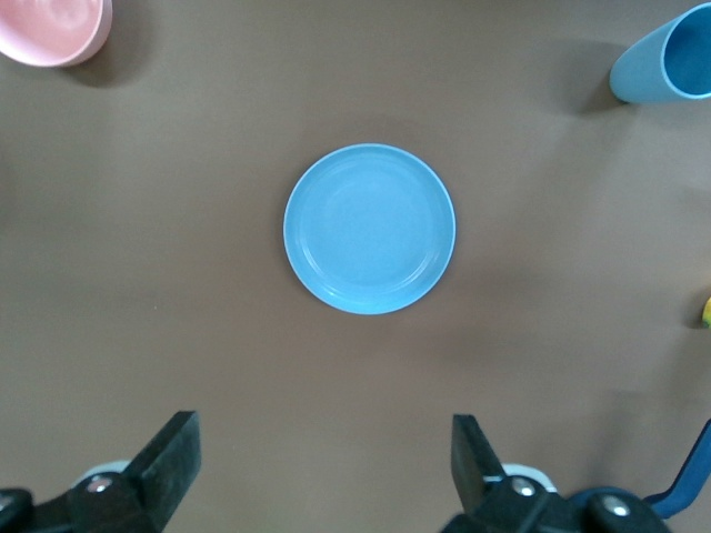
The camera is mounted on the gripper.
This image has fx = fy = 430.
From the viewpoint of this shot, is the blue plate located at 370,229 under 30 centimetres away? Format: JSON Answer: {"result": false}
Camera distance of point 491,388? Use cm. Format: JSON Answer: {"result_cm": 56.7}
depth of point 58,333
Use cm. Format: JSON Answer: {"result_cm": 55.1}
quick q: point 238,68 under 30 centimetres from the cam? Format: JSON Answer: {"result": false}
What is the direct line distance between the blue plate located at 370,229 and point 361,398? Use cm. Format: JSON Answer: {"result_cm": 22.6}
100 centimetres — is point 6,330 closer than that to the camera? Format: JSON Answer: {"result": true}
